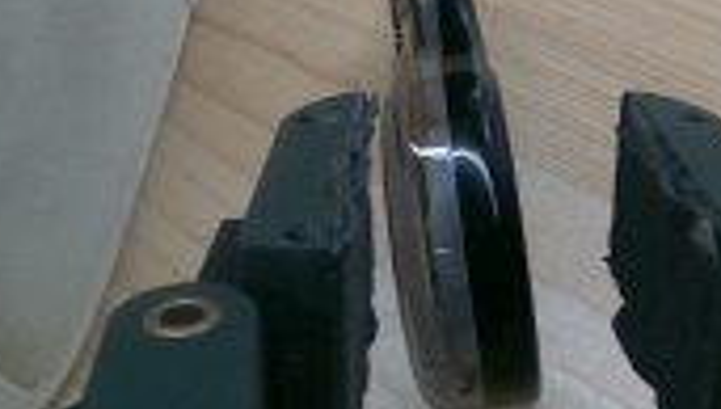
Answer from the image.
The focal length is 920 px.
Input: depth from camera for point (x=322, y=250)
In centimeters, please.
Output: 7.5 centimeters
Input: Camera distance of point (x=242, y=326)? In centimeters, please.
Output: 7.0 centimeters
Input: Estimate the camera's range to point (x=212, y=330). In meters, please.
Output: 0.070 meters
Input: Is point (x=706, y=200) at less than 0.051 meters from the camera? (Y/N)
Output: N
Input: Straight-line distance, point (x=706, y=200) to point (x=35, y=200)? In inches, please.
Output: 3.5 inches
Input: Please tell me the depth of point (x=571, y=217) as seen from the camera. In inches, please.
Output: 6.3 inches
